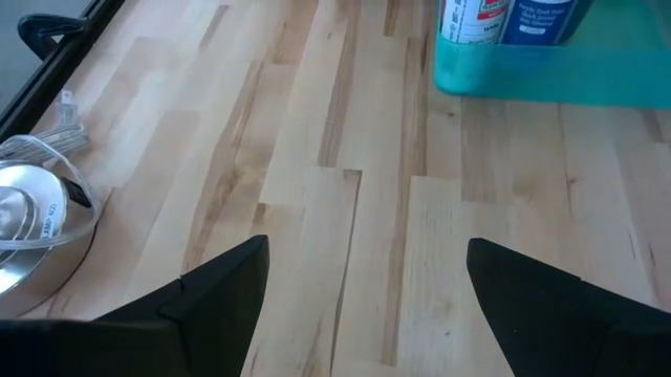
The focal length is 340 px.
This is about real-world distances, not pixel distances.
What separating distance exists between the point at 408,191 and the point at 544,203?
113 mm

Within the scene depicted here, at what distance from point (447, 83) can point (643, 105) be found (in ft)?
0.60

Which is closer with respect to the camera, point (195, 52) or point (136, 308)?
point (136, 308)

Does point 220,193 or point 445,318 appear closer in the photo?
point 445,318

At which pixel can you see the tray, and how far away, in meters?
(545, 73), 0.300 meters

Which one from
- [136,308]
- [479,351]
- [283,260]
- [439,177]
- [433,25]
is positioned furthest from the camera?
[433,25]

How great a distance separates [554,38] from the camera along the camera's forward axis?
27.5cm

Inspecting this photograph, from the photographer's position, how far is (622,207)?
0.900 feet

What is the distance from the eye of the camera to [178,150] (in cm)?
33.4

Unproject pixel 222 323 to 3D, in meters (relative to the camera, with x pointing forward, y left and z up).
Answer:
(0.075, 0.026, -0.029)

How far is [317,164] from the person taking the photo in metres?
0.32

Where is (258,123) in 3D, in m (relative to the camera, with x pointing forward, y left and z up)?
(0.343, 0.081, 0.070)

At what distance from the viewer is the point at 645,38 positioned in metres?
0.36

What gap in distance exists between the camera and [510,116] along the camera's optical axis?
32.5 cm

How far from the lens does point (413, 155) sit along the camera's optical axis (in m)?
0.31

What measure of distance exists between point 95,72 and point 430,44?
0.39 meters

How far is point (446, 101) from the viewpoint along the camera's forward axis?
1.113ft

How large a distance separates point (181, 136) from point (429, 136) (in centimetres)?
24.5
